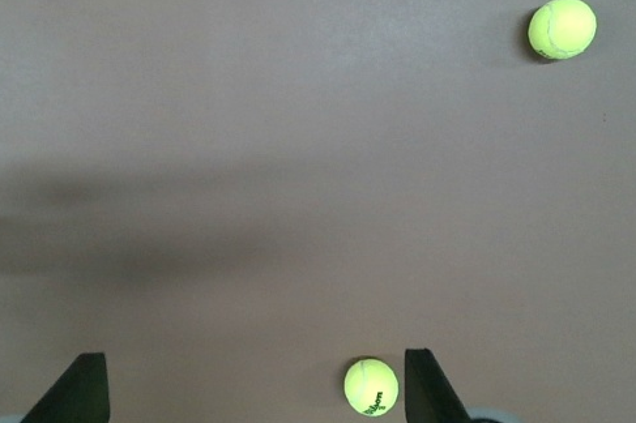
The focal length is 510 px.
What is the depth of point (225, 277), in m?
0.671
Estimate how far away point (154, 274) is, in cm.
67.5
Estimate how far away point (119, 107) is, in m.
0.638
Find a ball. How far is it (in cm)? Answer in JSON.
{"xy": [562, 29], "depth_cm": 54.6}
